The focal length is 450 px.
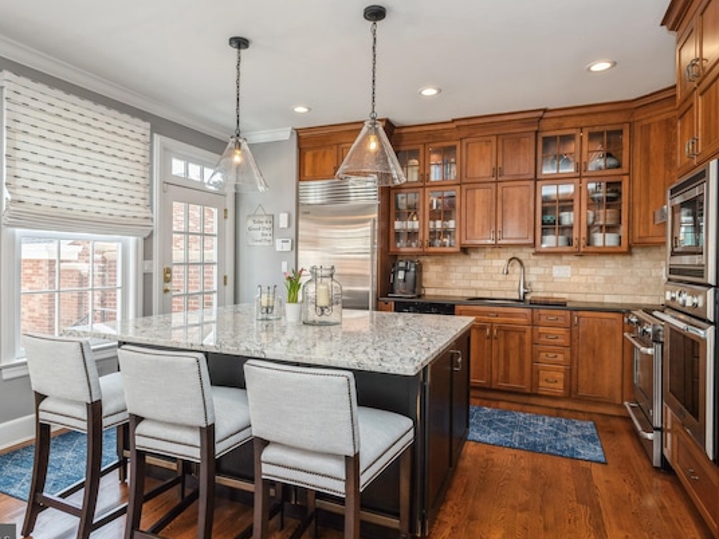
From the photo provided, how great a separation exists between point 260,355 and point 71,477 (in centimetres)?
161

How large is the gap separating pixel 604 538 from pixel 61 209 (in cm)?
375

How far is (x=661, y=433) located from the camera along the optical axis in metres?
2.71

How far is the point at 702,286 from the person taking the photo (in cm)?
205

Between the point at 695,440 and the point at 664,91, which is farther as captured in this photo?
the point at 664,91

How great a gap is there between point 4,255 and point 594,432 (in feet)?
14.0

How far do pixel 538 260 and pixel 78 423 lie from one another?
4.06m

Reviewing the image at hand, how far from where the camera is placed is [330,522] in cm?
209

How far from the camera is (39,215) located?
9.78 ft

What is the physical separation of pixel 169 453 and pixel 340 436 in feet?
2.46

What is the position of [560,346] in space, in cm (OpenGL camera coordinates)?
(173, -67, -393)

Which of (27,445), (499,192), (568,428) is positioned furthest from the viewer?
(499,192)

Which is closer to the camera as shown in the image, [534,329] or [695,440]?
[695,440]

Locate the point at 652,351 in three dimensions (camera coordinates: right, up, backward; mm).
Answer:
(1768, -497, -2749)

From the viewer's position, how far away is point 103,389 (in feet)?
6.65

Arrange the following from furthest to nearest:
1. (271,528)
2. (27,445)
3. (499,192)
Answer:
(499,192) → (27,445) → (271,528)

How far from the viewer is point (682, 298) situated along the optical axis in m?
2.29

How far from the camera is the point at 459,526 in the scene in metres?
2.14

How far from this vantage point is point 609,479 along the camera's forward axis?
2641mm

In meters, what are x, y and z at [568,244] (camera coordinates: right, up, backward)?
(1.93, 0.23, -4.21)

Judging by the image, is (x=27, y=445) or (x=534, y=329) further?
(x=534, y=329)

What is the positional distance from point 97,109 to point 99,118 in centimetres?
7

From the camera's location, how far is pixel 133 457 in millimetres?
1756
